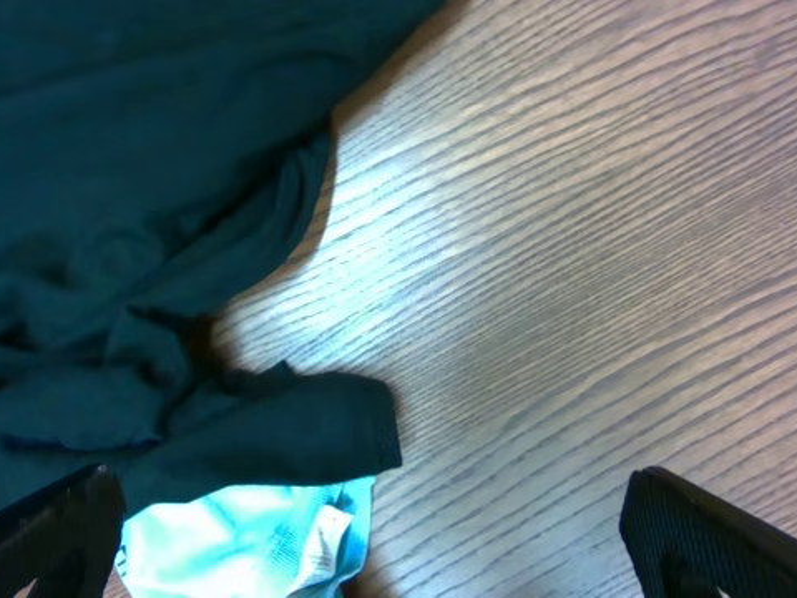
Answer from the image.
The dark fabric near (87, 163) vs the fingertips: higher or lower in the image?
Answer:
In the image, the dark fabric near (87, 163) appears higher than the fingertips.
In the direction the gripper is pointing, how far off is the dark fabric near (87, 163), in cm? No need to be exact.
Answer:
23 centimetres.
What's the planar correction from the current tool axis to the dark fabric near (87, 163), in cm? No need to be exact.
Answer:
Left: 16 centimetres, up: 1 centimetre.
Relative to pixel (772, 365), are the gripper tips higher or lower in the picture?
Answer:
The gripper tips are lower in the picture.
